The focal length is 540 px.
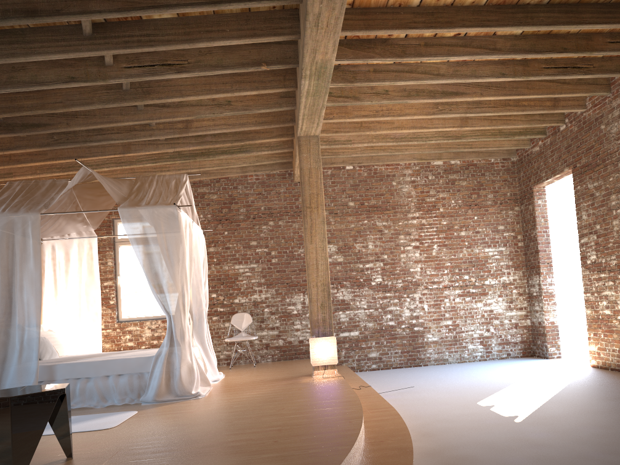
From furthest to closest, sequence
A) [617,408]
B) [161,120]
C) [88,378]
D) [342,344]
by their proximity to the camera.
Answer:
[342,344]
[161,120]
[88,378]
[617,408]

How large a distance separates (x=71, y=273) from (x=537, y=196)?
24.9 ft

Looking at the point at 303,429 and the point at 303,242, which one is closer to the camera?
the point at 303,429

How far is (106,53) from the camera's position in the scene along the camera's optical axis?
16.7 feet

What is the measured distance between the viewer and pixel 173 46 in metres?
5.11

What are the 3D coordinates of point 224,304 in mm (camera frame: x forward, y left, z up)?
(9459, 1481, -1256)

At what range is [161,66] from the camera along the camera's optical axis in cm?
567

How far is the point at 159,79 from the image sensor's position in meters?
5.72

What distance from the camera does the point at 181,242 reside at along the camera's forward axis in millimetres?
6086

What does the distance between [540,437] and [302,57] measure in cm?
387

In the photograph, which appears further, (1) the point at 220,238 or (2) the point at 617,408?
(1) the point at 220,238

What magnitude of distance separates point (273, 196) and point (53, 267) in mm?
3725

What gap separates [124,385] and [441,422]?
131 inches

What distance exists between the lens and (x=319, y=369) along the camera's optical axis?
22.3 ft

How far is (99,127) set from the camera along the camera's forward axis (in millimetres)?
6800

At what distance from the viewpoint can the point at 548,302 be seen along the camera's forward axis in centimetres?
915

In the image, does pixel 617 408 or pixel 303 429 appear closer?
pixel 303 429

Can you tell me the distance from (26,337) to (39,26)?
3051 mm

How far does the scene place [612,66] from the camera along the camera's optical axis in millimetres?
6558

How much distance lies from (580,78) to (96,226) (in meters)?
6.78

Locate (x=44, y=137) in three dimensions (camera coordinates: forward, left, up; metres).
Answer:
(7.31, 3.41, 1.21)

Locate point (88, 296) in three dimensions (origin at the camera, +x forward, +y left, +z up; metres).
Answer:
(7.70, 3.08, -0.90)

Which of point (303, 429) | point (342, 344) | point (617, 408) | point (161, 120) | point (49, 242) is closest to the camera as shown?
point (303, 429)
